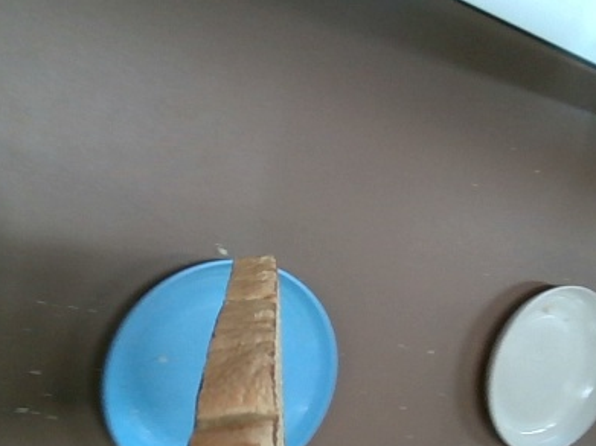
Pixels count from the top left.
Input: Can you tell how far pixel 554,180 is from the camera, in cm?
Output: Somewhere near 64.9 cm.
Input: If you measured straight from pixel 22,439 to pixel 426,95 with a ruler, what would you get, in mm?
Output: 453 mm or so.
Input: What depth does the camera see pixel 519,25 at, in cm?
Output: Around 60.5 cm.
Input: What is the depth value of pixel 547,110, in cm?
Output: It's 63.5 cm away.
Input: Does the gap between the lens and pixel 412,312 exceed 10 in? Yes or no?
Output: Yes.
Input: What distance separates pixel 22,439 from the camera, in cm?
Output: Depth: 42.9 cm.
